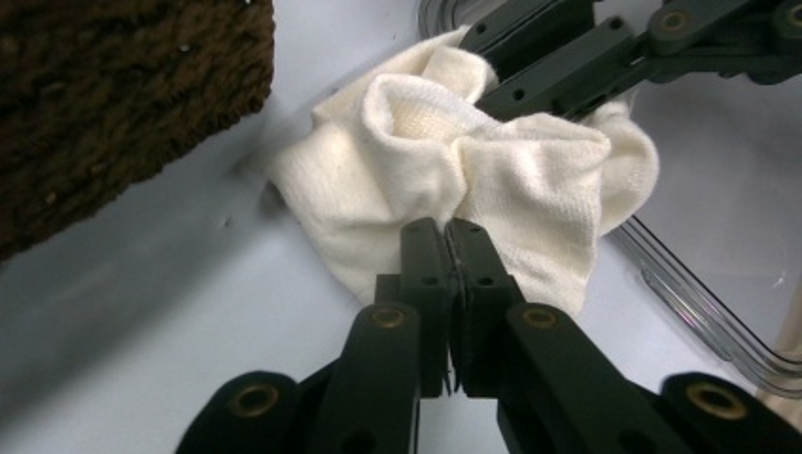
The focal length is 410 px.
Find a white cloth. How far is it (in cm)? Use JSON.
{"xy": [405, 156], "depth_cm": 8.7}
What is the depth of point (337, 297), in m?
0.111
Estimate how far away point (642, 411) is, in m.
0.048
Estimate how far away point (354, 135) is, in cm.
9.1
